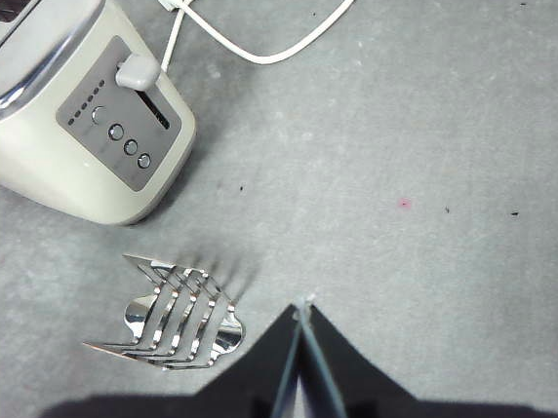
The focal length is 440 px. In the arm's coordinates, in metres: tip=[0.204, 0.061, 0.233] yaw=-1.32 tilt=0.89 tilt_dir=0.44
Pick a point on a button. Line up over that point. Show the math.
Button: pixel (116, 133)
Going straight down, the gripper lands at: (372, 404)
Error right in the picture ≈ -0.184 m
Error up in the picture ≈ 0.194 m
Picture right, in the arm's axes = (cos(yaw), sin(yaw)) = (cos(-1.32), sin(-1.32)) = (0.248, -0.969)
Picture up, in the arm's axes = (-sin(yaw), cos(yaw)) = (0.969, 0.248)
Move = error right × picture right + error up × picture up = -0.184 × (0.248, -0.969) + 0.194 × (0.969, 0.248) = (0.142, 0.226) m
Target = tip + move = (0.204, 0.061) + (0.142, 0.226) = (0.346, 0.287) m
Distance to move = √(0.142² + 0.226²) = 0.267 m
Lined up before moving (within 0.02 m)? 0.267 ≥ 0.02, so no
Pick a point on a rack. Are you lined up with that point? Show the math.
Rack: pixel (176, 318)
Going straight down, the gripper lands at: (372, 404)
Error right in the picture ≈ -0.168 m
Error up in the picture ≈ 0.073 m
Picture right, in the arm's axes = (cos(yaw), sin(yaw)) = (cos(-1.32), sin(-1.32)) = (0.248, -0.969)
Picture up, in the arm's axes = (-sin(yaw), cos(yaw)) = (0.969, 0.248)
Move = error right × picture right + error up × picture up = -0.168 × (0.248, -0.969) + 0.073 × (0.969, 0.248) = (0.029, 0.181) m
Target = tip + move = (0.204, 0.061) + (0.029, 0.181) = (0.233, 0.242) m
Distance to move = √(0.029² + 0.181²) = 0.183 m
Lined up (within 0.02 m)? 0.183 ≥ 0.02, so no
